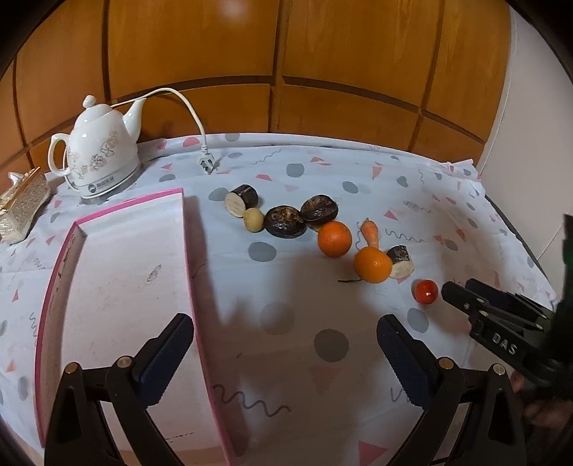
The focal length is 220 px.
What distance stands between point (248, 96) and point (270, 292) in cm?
40.1

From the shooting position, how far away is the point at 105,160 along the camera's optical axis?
0.255m

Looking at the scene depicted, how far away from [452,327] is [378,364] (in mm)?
116

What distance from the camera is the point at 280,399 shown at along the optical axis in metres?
0.138

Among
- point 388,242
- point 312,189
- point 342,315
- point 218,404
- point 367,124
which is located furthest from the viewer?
point 367,124

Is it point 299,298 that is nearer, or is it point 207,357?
point 207,357

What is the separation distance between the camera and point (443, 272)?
0.819ft

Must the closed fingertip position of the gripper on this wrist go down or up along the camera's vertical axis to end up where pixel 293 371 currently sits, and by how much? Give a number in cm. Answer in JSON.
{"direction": "down", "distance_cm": 6.1}

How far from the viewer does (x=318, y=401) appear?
138 millimetres

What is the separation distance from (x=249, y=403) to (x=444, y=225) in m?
0.415

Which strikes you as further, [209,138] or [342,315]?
[209,138]

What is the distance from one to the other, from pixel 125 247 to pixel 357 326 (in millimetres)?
277

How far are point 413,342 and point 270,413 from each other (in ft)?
0.382

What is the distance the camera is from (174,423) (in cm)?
11.0

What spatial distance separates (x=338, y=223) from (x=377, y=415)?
0.194 m

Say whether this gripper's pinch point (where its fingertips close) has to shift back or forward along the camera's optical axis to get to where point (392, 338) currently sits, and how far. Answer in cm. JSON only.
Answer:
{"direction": "back", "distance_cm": 4.4}

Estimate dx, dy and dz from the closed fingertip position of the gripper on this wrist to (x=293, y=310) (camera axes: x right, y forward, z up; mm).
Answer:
(9, 63, -20)

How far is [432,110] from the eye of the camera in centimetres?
41.2

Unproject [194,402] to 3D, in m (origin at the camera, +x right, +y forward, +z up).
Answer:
(-0.068, 0.125, -0.114)

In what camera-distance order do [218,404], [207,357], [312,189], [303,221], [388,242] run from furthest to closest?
[312,189]
[388,242]
[303,221]
[207,357]
[218,404]

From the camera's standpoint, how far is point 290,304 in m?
0.198

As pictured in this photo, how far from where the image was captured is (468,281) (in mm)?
177

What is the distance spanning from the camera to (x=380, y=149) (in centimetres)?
48.7

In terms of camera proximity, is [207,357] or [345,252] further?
[345,252]

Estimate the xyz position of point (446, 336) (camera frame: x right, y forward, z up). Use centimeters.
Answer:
(17.8, 18.0, -9.5)

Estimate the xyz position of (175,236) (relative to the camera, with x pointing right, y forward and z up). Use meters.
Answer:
(-0.130, 0.238, 0.015)

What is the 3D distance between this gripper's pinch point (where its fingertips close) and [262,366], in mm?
64
